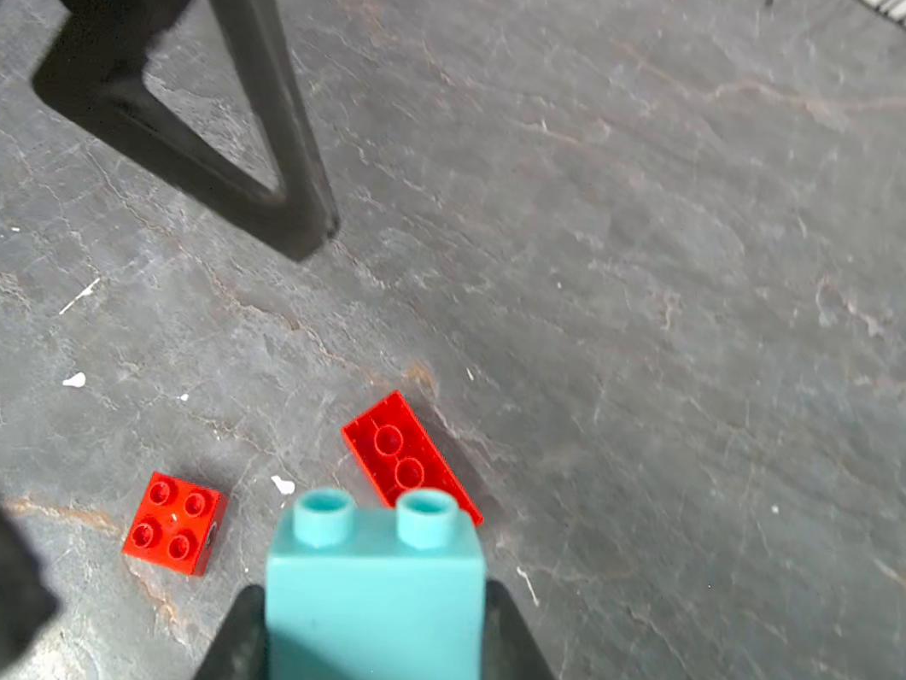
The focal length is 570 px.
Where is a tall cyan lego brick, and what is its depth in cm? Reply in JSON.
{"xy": [372, 574], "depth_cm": 8.1}
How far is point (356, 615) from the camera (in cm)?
8.1
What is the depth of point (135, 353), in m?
0.294
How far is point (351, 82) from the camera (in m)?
0.379
